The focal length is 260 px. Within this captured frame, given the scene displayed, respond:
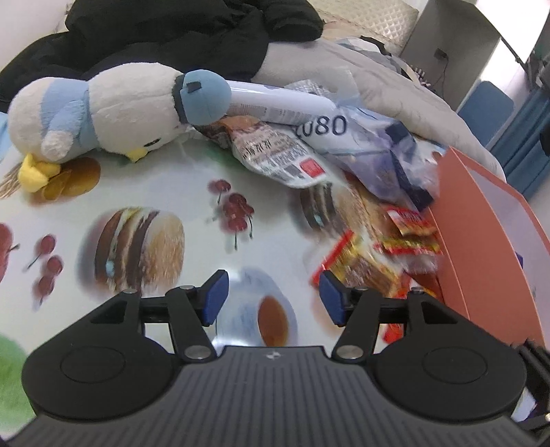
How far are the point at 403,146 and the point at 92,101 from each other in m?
0.376

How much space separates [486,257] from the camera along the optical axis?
21.9 centimetres

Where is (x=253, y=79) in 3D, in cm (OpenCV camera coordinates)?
(-4.0, -26.2, 44.7)

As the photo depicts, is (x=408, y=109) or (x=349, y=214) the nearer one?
(x=349, y=214)

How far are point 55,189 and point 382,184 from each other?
403 millimetres

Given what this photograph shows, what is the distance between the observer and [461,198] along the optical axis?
27.6 centimetres

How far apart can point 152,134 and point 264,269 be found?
176mm

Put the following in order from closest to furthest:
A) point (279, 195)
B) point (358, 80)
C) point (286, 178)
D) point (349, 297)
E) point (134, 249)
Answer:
point (349, 297) < point (134, 249) < point (286, 178) < point (279, 195) < point (358, 80)

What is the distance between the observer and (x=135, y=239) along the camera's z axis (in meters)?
0.210

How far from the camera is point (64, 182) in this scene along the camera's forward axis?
21.5 cm

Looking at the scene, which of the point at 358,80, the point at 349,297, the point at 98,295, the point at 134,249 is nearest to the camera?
the point at 349,297

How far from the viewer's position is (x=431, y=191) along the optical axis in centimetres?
32.5

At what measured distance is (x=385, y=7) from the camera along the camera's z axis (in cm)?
121.7

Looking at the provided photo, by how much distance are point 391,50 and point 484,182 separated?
1668mm

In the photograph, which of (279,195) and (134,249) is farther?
(279,195)

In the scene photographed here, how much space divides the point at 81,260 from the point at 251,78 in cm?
41.7

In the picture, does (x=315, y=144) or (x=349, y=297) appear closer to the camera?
(x=349, y=297)

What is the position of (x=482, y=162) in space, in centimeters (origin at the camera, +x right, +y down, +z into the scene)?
(69.3, -17.8, 64.1)

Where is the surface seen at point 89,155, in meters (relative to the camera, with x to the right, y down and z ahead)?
(-0.227, -0.074, 0.249)

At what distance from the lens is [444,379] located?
4.2 cm

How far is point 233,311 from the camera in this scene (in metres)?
0.199

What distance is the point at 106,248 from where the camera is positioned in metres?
0.194

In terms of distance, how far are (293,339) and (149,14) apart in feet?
1.704
